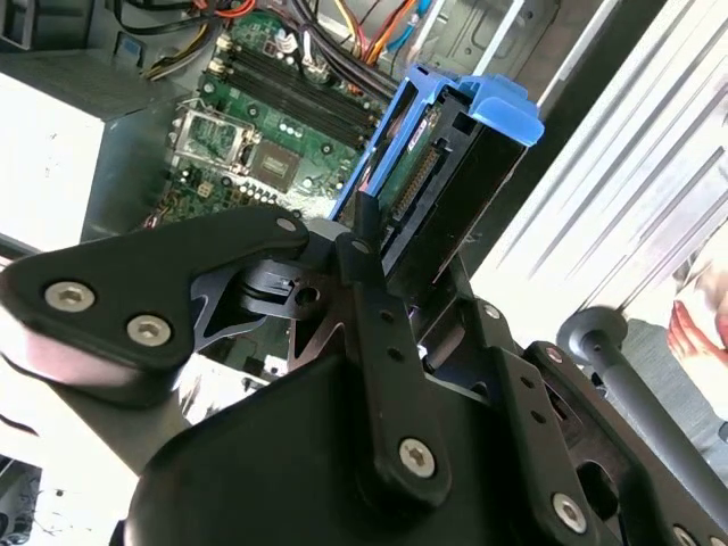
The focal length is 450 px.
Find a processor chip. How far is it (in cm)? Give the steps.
Position in the image: (274, 165)
Endpoints: (254, 156), (295, 176)
Size in the image = sqrt((295 - 254)**2 + (176 - 156)**2) = 46 px
Physical size ~ 4.3 cm
Depth = focal length * physical size / size in the image = 450 * 4.3 / 46 = 42.1 cm
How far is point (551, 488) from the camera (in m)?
0.07
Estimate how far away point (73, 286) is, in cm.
6.8
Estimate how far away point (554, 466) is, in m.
0.07
